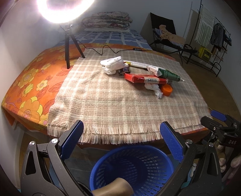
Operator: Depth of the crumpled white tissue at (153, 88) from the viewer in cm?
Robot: approx. 30.0cm
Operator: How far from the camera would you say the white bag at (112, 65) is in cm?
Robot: approx. 31.6cm
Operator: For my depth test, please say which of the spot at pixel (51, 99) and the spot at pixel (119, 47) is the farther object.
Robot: the spot at pixel (119, 47)
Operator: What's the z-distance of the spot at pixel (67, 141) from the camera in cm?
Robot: approx. 6.7cm
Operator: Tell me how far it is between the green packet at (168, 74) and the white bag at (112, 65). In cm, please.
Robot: approx. 20.8cm
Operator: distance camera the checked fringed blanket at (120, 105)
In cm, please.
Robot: approx. 27.0cm
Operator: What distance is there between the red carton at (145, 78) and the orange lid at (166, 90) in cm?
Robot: approx. 9.7cm
